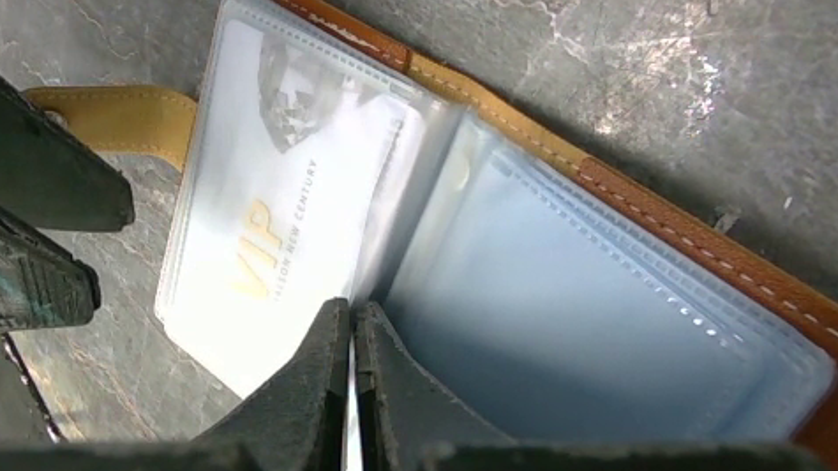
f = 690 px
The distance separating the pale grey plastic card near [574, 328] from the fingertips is 5.2 cm.
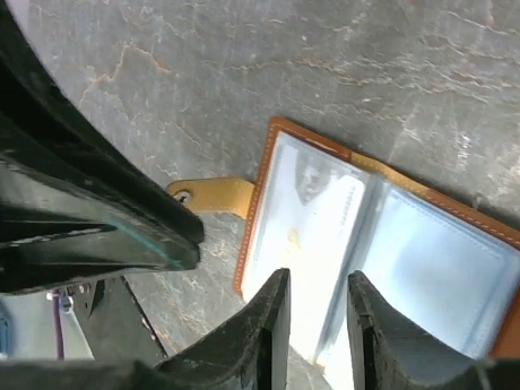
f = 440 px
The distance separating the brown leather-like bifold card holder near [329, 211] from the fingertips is 5.0 cm.
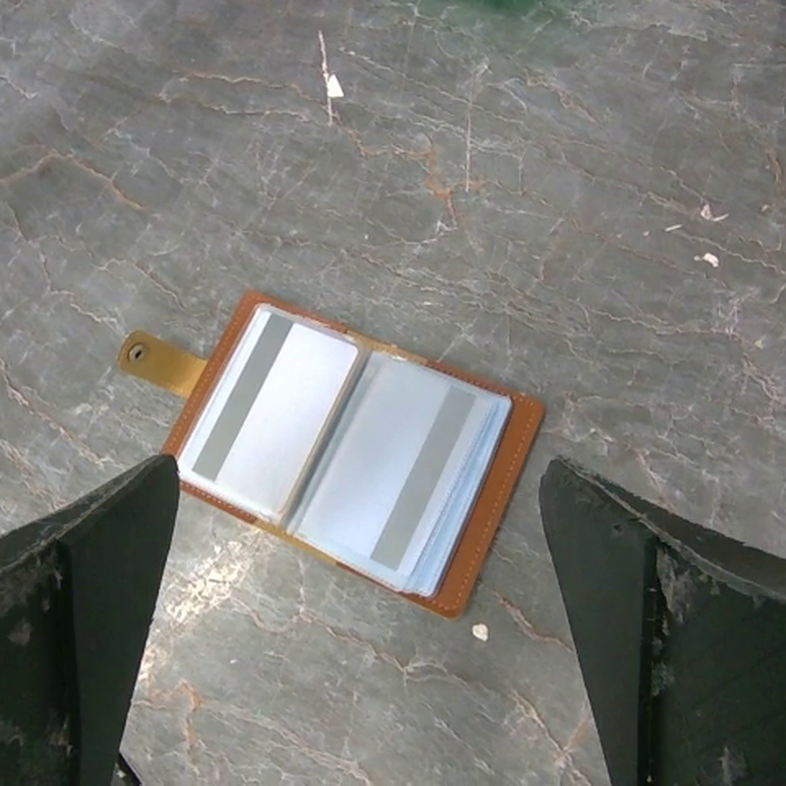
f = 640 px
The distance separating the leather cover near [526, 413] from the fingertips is 16.0 cm.
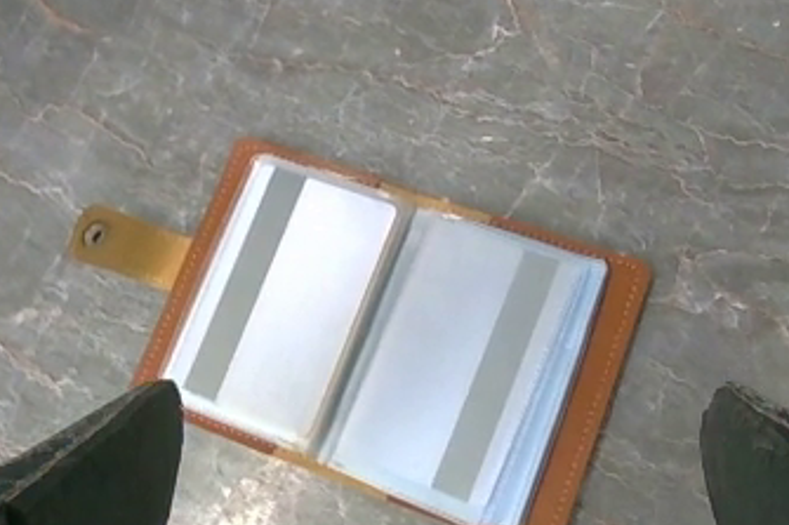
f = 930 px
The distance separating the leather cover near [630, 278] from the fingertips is 17.5 cm.
